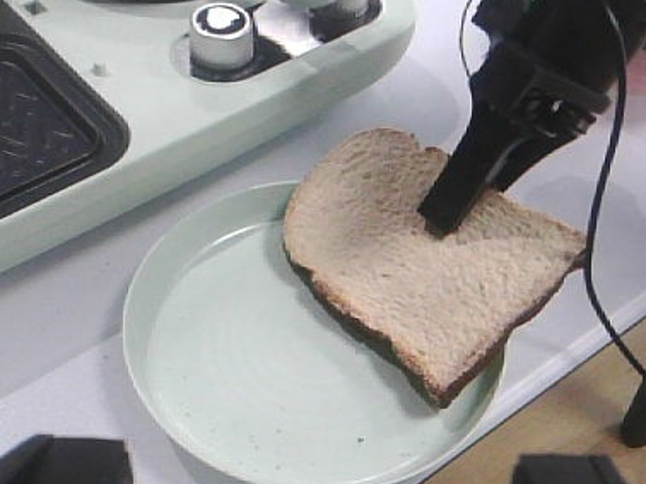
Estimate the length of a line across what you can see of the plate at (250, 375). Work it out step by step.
Actual size ≈ 17.2 cm
Edge pixels: (155, 245), (420, 472)
Size in pixels = √((420 − 155)² + (472 − 245)²) = 349 px
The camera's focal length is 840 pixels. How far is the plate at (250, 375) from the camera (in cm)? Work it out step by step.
Depth = focal length × actual size ÷ size in pixels = 840 × 17.2 ÷ 349 = 41.4 cm
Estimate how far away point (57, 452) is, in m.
0.107
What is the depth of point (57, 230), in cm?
40.3
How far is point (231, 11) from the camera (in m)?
0.447
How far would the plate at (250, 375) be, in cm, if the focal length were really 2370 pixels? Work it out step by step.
Depth = focal length × actual size ÷ size in pixels = 2370 × 17.2 ÷ 349 = 116.8 cm
